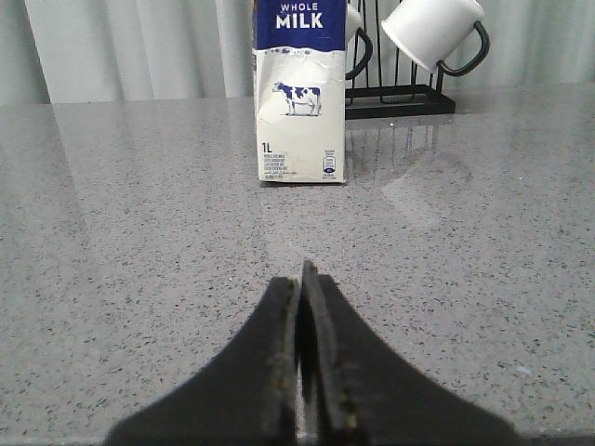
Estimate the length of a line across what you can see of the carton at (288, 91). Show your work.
Physical size ≈ 7.1 cm
Endpoints: (254, 91), (344, 91)
Size in pixels = 344 − 254 = 90 px
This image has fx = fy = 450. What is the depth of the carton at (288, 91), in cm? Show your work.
Depth = focal length × physical size ÷ size in pixels = 450 × 7.1 ÷ 90 = 35.5 cm
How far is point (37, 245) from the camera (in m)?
0.321
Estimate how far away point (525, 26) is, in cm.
72.6
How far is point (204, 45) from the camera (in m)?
0.738
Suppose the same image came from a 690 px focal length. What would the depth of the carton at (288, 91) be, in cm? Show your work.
Depth = focal length × physical size ÷ size in pixels = 690 × 7.1 ÷ 90 = 54.4 cm
